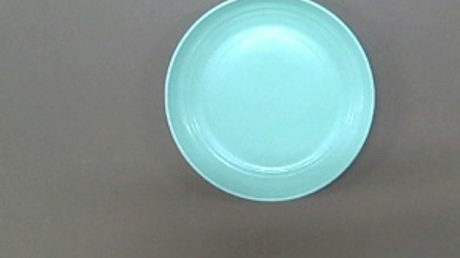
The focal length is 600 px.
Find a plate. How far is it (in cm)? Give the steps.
Location: (270, 93)
Endpoints: (165, 96), (374, 96)
Apparent size = 374 − 165 = 209 px
Physical size ≈ 19.6 cm
Depth = focal length × physical size / apparent size = 600 × 19.6 / 209 = 56.3 cm
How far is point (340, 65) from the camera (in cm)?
57.2
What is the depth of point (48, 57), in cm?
59.2
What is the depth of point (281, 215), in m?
0.594
